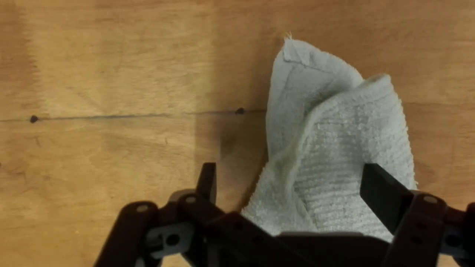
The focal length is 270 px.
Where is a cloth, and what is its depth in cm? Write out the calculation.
Location: (337, 127)
Opposite edges: (266, 133), (413, 164)
Size in pixels = √((413 - 266)² + (164 - 133)²) = 150 px
Real size ≈ 8.9 cm
Depth = focal length × real size / size in pixels = 270 × 8.9 / 150 = 16.0 cm
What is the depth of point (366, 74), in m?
0.179
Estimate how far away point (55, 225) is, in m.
0.209
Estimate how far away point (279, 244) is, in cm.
8.1
